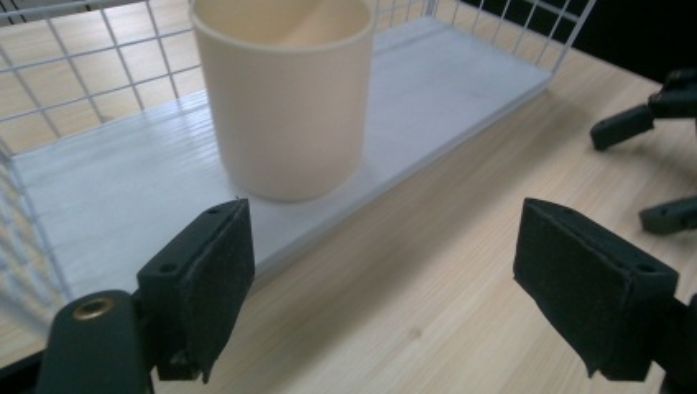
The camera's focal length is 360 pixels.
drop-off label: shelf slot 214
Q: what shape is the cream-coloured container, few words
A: roughly cylindrical, open top
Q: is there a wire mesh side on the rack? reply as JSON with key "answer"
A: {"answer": "yes"}
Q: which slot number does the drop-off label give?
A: The label gives slot 214.
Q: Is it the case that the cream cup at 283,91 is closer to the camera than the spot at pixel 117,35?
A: Yes.
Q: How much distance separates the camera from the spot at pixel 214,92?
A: 16.4 cm.
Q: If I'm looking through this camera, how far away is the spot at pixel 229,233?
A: 8.4 cm.
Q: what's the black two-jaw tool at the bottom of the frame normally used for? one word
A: gripping
